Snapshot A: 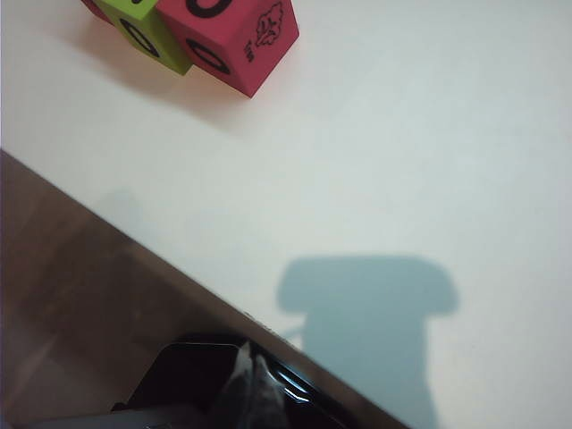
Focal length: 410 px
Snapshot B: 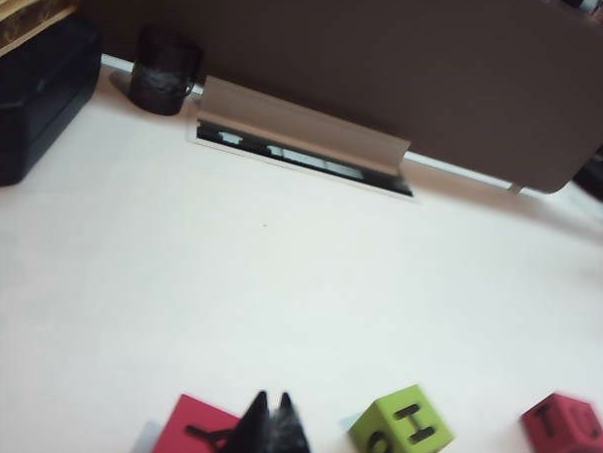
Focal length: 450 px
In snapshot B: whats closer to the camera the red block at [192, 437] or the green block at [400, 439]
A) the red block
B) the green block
A
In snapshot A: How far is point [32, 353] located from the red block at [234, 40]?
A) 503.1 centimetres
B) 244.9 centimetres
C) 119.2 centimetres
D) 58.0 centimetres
C
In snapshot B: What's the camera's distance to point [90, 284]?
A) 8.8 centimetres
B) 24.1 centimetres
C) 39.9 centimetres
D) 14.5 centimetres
C
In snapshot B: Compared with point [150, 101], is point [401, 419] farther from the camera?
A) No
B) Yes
A
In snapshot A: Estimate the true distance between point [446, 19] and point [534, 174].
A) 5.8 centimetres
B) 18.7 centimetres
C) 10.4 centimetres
C
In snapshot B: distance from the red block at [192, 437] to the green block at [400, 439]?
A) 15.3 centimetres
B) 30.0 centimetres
A
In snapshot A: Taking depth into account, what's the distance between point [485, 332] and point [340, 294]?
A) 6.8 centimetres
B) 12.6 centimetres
A
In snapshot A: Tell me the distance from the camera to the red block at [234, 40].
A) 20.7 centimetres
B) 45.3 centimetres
A
